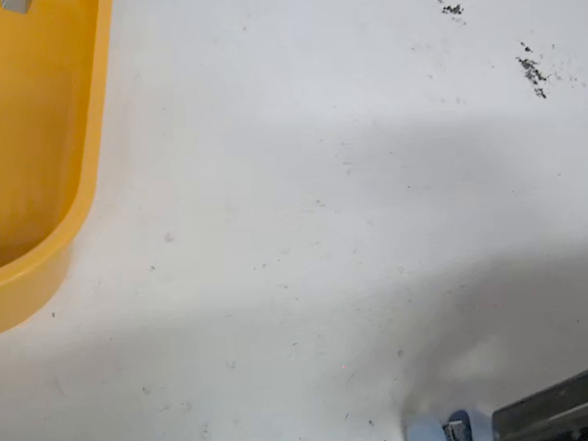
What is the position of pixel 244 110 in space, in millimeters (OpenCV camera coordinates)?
(-29, -64, 349)

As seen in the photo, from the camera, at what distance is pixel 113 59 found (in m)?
0.340

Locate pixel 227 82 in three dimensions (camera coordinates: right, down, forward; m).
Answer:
(-0.040, -0.083, 0.357)

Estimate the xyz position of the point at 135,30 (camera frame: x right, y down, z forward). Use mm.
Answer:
(-97, -112, 358)

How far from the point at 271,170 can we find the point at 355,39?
5.96 inches

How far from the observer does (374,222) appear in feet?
1.085

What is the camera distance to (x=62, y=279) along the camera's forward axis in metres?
0.254

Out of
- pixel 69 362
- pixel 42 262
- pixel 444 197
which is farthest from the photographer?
pixel 444 197

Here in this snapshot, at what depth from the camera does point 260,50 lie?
0.383 metres

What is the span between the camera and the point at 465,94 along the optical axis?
429 millimetres

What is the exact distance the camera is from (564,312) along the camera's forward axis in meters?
0.338

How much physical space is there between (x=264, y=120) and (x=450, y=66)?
0.184 metres

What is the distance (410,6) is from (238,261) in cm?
29.7

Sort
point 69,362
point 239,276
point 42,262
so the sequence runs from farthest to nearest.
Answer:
point 239,276 > point 69,362 > point 42,262

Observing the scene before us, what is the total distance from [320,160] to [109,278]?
0.144 metres

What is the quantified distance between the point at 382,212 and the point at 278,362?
11.8cm

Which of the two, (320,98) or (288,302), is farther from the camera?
(320,98)

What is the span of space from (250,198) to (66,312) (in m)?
0.110

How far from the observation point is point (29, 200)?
0.275m

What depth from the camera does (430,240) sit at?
13.26 inches

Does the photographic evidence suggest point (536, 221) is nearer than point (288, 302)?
No

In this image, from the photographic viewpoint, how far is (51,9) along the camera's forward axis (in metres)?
0.342

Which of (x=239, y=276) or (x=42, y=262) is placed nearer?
(x=42, y=262)
